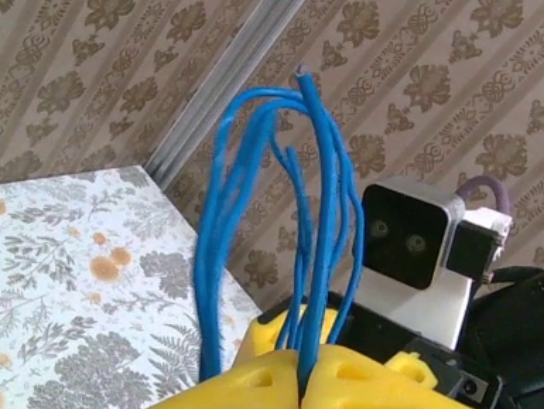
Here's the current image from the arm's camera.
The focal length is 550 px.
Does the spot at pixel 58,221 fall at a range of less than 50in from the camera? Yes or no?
Yes.
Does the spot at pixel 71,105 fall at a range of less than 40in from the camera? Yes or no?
Yes.
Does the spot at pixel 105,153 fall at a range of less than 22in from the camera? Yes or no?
No.
